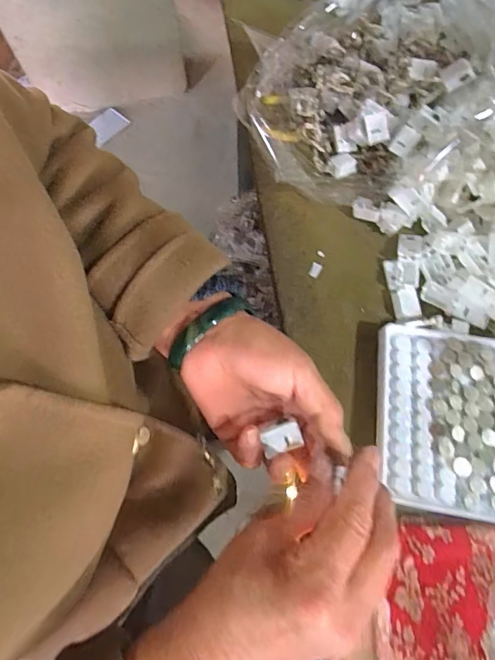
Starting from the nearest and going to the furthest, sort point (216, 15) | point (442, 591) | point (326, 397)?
1. point (326, 397)
2. point (442, 591)
3. point (216, 15)

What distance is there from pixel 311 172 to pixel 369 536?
1.000ft

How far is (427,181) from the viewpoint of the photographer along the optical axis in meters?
0.394

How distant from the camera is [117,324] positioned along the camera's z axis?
0.296 meters

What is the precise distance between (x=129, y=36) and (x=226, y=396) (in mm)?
1081

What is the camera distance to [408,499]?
1.147ft

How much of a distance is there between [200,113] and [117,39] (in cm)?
32.9

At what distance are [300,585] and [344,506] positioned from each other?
0.143 feet

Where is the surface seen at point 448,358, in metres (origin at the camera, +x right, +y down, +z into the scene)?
(0.157, 0.017, 0.367)

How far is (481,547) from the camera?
34.3 centimetres

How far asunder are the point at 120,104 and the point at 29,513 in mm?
1257

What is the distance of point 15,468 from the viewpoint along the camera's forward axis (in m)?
0.213

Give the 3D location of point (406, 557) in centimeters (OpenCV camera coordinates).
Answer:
(10.7, 14.9, 34.2)

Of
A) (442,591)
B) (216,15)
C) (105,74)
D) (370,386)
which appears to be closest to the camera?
(442,591)

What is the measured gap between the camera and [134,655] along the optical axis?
0.266 m

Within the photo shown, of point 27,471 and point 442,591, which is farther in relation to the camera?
point 442,591

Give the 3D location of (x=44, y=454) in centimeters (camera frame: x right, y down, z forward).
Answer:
(-10.0, 5.8, 22.4)

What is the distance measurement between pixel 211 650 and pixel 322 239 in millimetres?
308

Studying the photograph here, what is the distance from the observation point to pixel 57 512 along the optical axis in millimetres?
226

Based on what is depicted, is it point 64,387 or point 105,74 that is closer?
point 64,387

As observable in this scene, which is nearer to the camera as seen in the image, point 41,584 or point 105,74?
point 41,584

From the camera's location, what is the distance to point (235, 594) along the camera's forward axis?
256mm

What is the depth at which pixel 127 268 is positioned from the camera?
287mm
